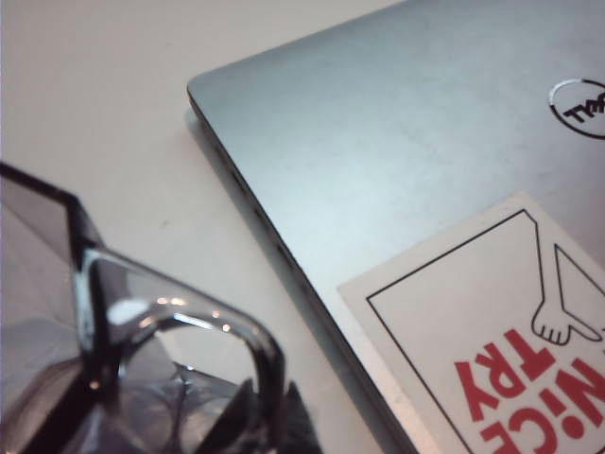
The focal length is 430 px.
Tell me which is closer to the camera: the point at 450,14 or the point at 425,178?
the point at 425,178

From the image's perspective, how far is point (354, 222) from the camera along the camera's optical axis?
0.555ft

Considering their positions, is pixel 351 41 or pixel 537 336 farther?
pixel 351 41

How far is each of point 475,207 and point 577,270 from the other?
0.04 m

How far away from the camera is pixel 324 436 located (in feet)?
0.49

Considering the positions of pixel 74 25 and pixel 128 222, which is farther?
pixel 74 25

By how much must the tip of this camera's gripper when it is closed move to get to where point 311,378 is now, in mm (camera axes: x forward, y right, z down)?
(65, 10, 18)

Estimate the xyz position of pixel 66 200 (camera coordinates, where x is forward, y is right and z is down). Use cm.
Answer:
(19.6, -11.1, -1.3)

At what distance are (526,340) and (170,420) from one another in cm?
12.3

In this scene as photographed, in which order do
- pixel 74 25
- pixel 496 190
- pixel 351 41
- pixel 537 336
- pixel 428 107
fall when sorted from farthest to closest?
pixel 74 25
pixel 351 41
pixel 428 107
pixel 496 190
pixel 537 336

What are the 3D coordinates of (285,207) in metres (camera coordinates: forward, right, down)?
(0.172, -0.010, -0.008)

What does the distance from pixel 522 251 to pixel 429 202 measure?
39 mm

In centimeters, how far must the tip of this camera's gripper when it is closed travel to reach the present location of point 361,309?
6.3

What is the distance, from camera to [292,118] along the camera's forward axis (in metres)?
0.20

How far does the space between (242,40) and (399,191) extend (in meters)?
0.14

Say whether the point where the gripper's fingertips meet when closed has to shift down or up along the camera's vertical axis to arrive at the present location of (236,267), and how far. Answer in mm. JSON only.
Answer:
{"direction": "up", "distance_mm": 21}

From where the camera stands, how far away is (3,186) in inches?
7.74

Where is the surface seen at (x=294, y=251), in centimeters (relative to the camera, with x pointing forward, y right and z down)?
(16.3, -0.6, 0.9)

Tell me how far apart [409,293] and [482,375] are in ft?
0.11

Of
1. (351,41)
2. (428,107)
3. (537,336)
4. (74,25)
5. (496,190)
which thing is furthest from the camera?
(74,25)

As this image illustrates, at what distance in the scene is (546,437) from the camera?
13.3 cm

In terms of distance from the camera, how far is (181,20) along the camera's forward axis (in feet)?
0.86

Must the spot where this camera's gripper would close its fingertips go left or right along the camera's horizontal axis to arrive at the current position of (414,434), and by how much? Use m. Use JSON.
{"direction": "right", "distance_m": 0.041}

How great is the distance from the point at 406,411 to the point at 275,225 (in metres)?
0.08

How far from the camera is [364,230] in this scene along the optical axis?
0.17 metres

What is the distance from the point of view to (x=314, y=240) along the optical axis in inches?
6.49

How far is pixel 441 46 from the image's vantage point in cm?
22.4
